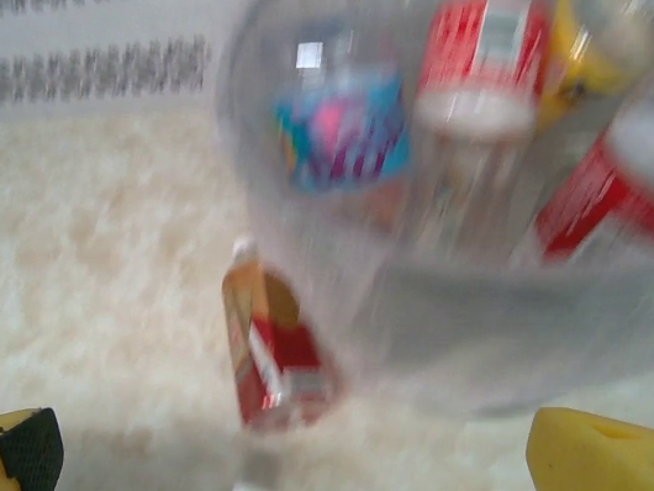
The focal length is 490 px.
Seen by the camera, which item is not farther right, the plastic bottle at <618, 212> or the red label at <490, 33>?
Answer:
the red label
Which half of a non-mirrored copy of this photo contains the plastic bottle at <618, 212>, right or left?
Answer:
right
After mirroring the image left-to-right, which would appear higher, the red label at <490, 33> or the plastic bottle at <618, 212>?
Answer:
the red label
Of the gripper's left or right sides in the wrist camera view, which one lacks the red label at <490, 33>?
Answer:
left
